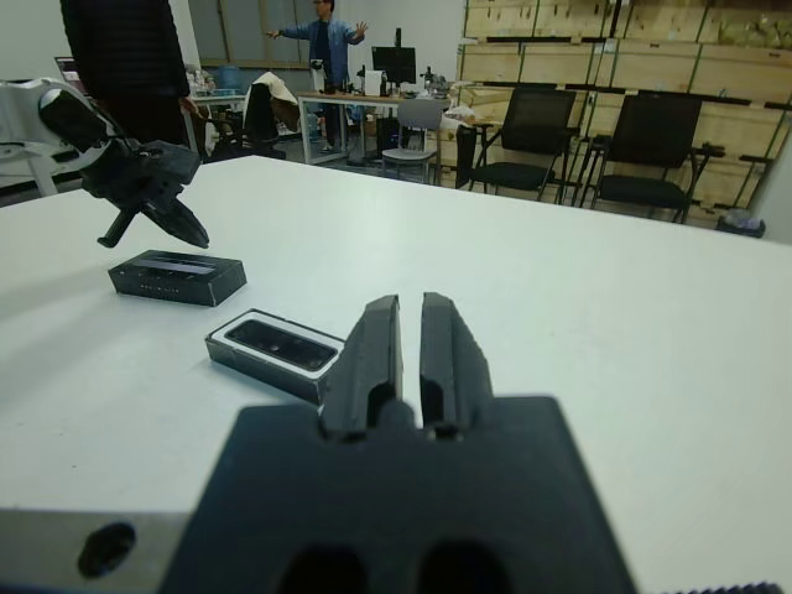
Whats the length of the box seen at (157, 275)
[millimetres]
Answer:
126 mm.
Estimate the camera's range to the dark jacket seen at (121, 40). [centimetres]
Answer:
137.9 cm.
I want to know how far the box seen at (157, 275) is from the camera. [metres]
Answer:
0.351 m.
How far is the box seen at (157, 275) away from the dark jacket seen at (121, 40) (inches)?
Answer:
67.1 in.
